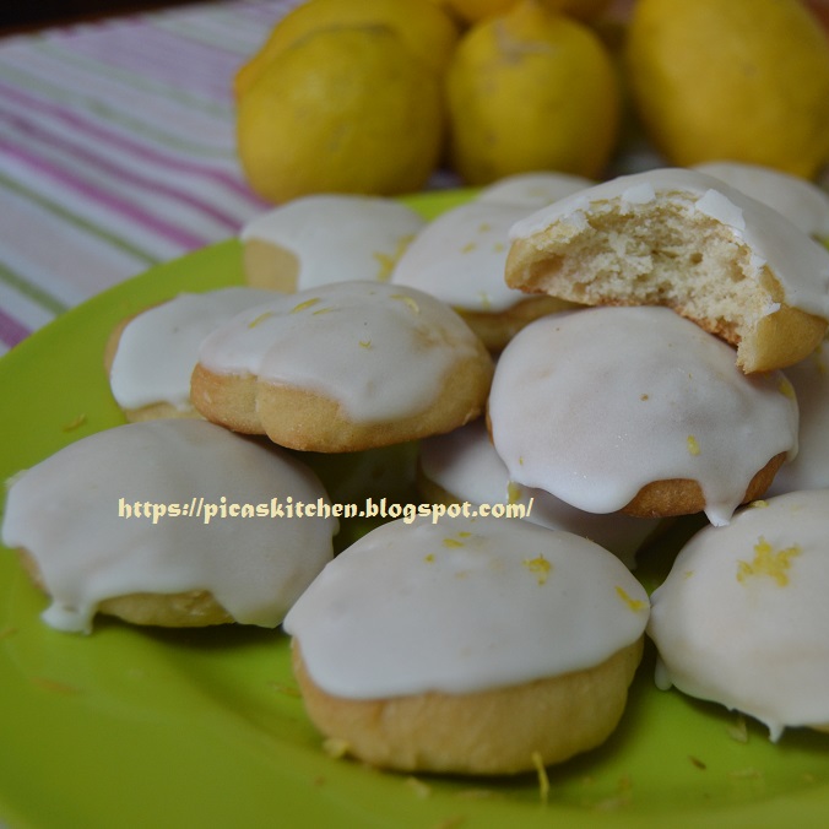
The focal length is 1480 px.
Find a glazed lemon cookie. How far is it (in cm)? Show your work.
Position in the image: (469, 645)
Edges: (294, 655), (640, 638)
Size in the image = √((640 − 294)² + (655 − 638)²) = 346 px
Real size ≈ 5.5 cm
Depth = focal length × real size ÷ size in the image = 1480 × 5.5 ÷ 346 = 23.5 cm
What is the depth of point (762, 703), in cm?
24.1
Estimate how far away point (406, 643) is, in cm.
23.4
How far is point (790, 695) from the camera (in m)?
0.24
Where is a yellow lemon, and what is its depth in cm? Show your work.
Position in the image: (341, 118)
Edges: (239, 141), (440, 96)
Size in the image = √((440 − 239)² + (141 − 96)²) = 206 px
Real size ≈ 5.6 cm
Depth = focal length × real size ÷ size in the image = 1480 × 5.6 ÷ 206 = 40.2 cm
